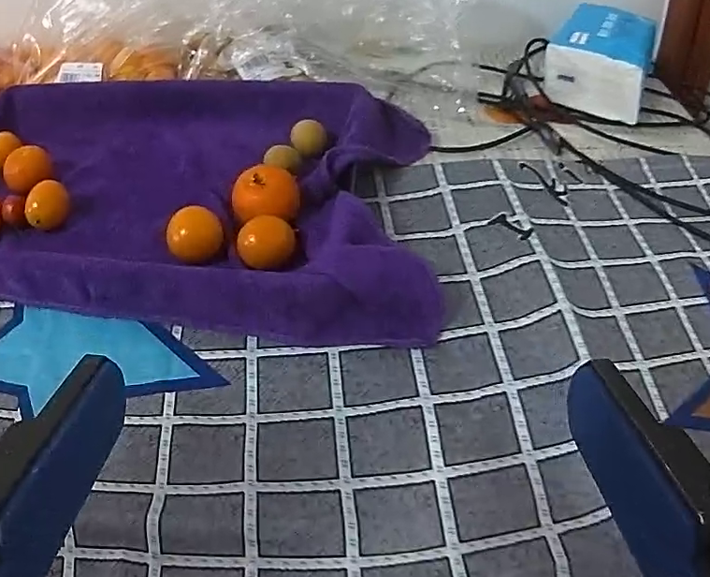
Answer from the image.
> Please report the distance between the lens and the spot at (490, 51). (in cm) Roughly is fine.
53 cm.
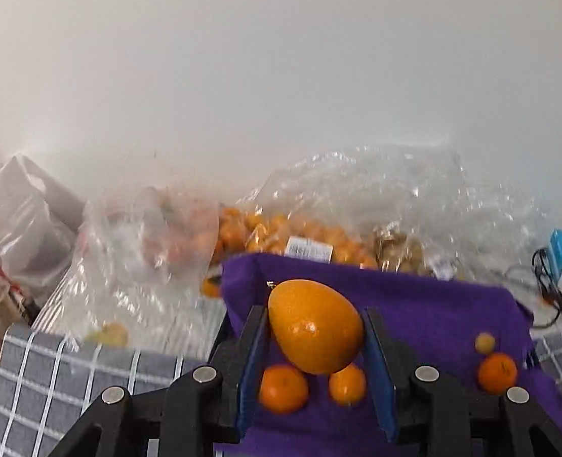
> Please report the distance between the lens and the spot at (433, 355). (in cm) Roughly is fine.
27 cm.
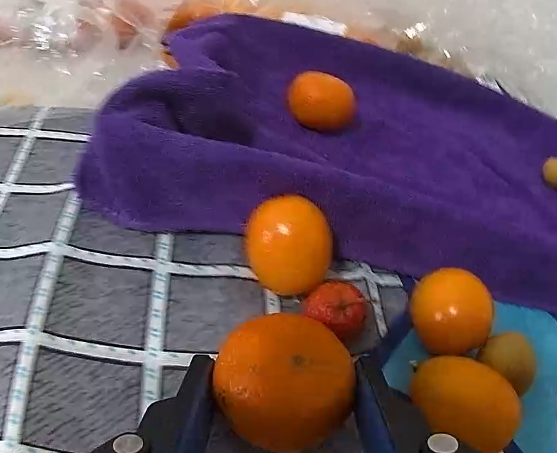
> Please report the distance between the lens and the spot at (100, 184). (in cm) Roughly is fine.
16 cm.
